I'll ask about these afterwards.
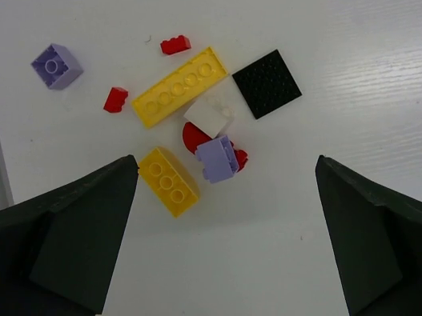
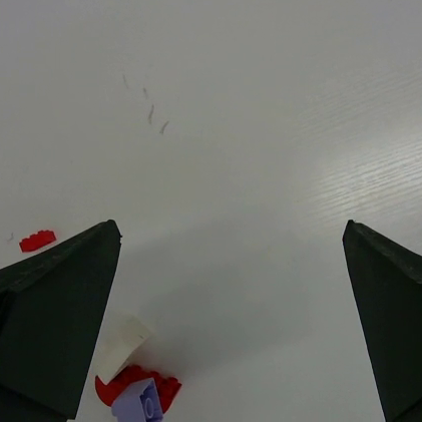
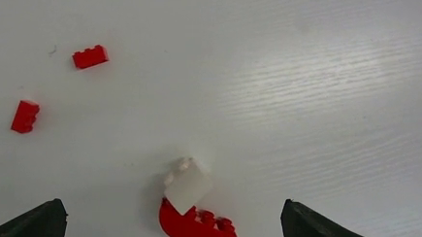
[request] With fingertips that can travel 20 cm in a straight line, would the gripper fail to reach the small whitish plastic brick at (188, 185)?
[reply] No.
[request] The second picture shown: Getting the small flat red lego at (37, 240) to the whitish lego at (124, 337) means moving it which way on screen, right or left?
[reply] Right.
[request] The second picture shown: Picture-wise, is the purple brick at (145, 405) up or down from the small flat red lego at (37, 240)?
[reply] Down.
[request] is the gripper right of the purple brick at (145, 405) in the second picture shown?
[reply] Yes.
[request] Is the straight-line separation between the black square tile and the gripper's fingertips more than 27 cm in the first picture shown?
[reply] No.
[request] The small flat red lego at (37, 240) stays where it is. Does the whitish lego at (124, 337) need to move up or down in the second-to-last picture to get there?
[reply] Up.
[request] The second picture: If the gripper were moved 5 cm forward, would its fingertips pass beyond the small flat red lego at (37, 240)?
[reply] No.
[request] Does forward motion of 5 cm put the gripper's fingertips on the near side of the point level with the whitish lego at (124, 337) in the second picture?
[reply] No.
